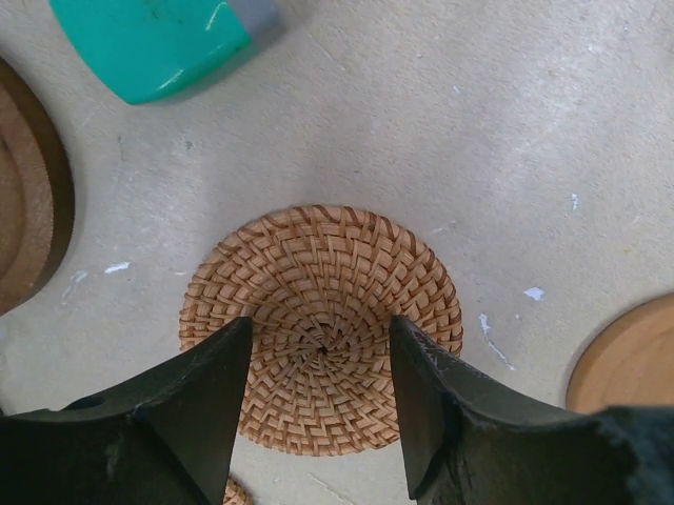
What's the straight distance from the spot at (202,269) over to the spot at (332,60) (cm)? Somewhere around 8.4cm.
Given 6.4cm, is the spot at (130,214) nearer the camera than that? nope
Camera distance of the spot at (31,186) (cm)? Maybe 12.9cm.
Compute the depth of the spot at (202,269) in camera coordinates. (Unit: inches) Roughly 5.8in.
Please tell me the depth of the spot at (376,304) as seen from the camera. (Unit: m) Roughly 0.149m from the viewpoint.
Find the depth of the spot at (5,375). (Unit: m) Approximately 0.162m.
